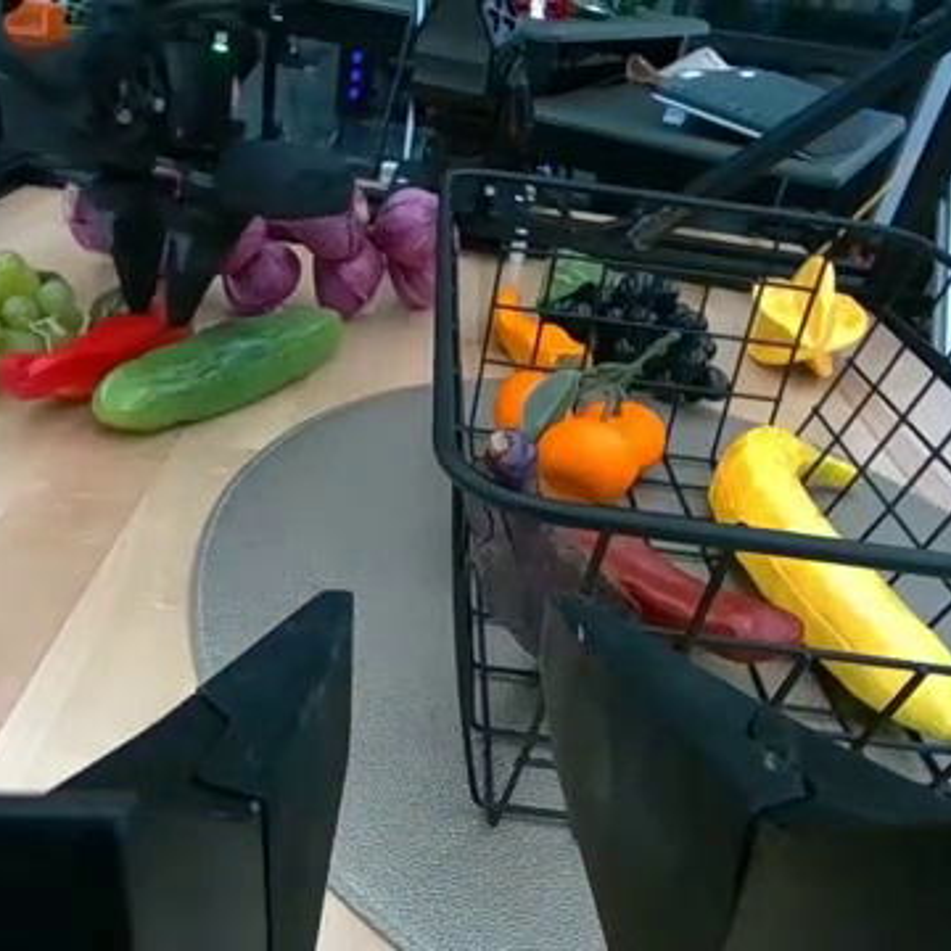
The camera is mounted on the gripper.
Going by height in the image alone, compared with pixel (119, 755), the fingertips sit higher.
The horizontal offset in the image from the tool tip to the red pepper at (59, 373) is 167 mm left.
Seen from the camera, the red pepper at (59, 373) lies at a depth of 420 mm.
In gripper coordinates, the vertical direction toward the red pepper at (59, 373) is down.
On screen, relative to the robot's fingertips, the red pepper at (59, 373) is higher.
